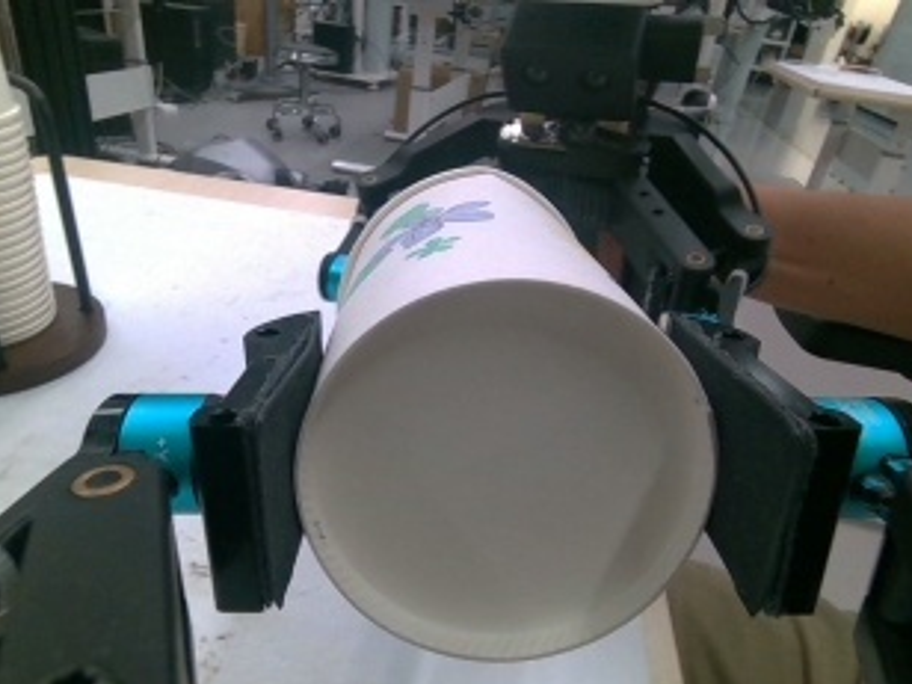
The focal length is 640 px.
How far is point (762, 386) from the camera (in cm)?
8.2
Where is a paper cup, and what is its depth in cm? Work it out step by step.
Position in the image: (507, 451)
Edge pixels: (328, 571), (633, 303)
Apparent span = √((633 - 328)² + (571 - 303)²) = 406 px
Real span ≈ 5.2 cm
Distance from the camera = focal length · real span / apparent span = 640 · 5.2 / 406 = 8.2 cm
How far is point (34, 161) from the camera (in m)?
0.671
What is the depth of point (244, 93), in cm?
386.2
